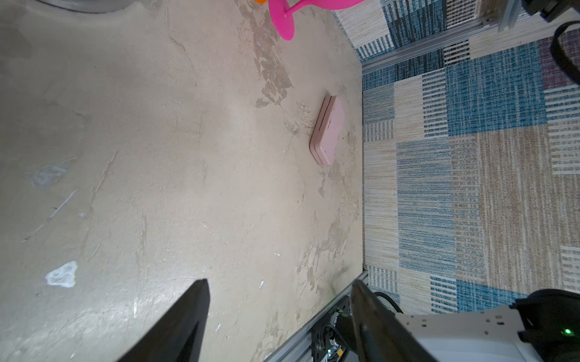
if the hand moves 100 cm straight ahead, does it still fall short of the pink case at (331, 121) No
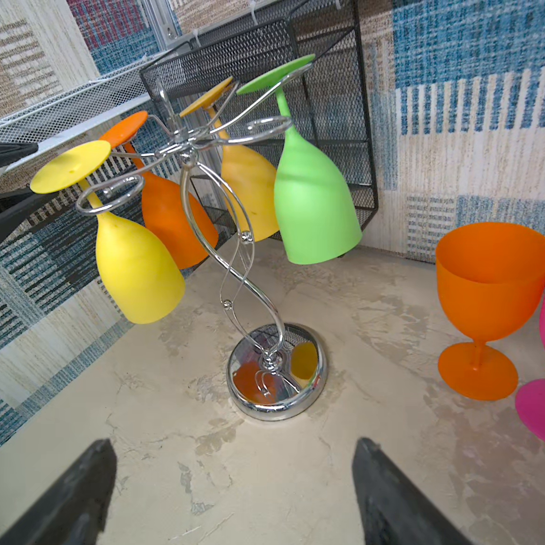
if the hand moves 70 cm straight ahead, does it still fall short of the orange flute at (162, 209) No
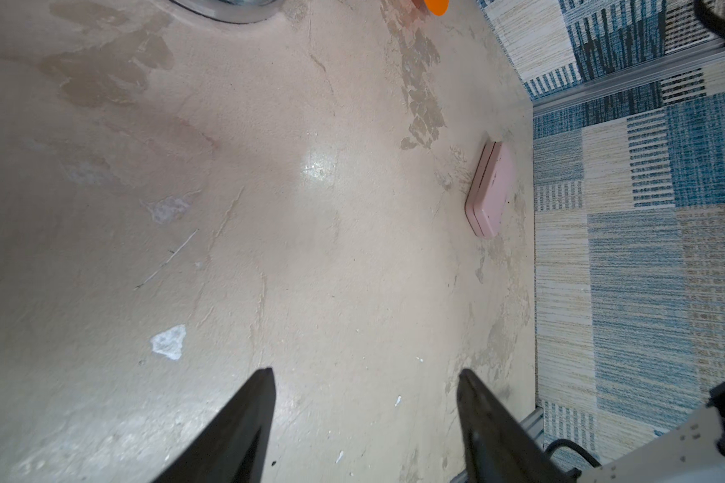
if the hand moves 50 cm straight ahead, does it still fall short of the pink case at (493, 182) No
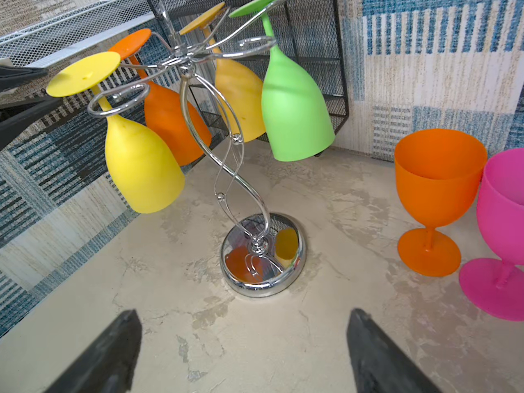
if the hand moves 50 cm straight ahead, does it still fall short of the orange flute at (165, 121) No
